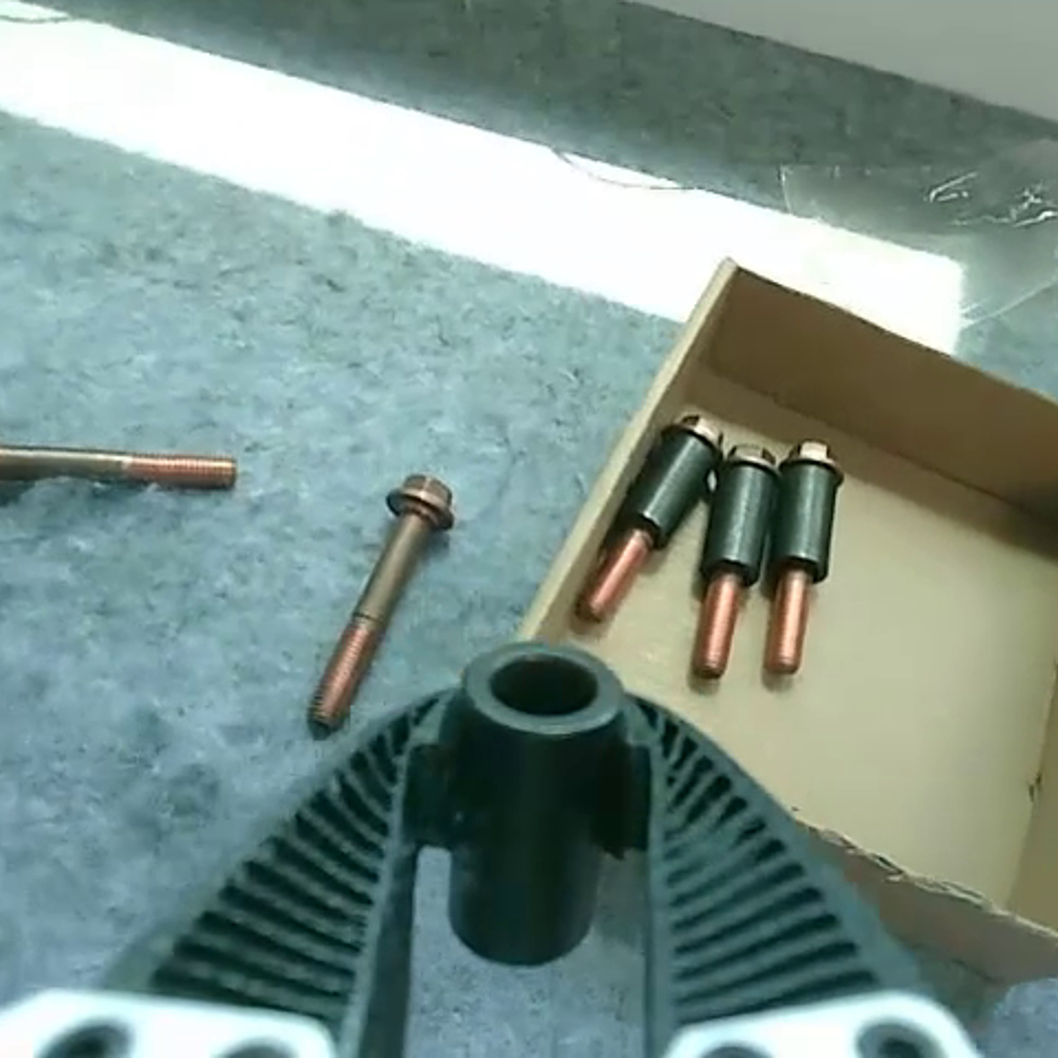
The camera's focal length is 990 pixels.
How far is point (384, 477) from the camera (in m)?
0.306
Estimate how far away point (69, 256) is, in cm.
33.0
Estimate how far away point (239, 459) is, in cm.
30.2
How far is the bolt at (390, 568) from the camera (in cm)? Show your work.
Real size ~ 7.7 cm
Edges: (311, 727), (435, 479)
Size in the image = sqrt((435 - 311)**2 + (727 - 479)**2) = 277 px
Depth = focal length * real size / size in the image = 990 * 7.7 / 277 = 27.5 cm
